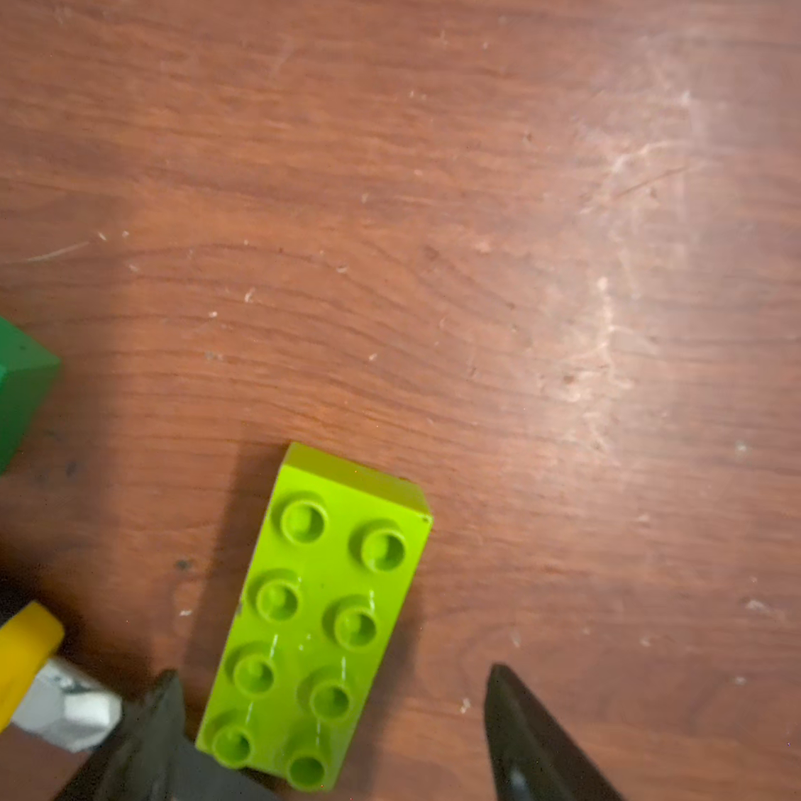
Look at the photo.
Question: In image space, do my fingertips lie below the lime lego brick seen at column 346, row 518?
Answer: Yes

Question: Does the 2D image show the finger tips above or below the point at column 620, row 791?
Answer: Above

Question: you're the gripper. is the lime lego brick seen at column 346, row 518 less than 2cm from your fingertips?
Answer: No

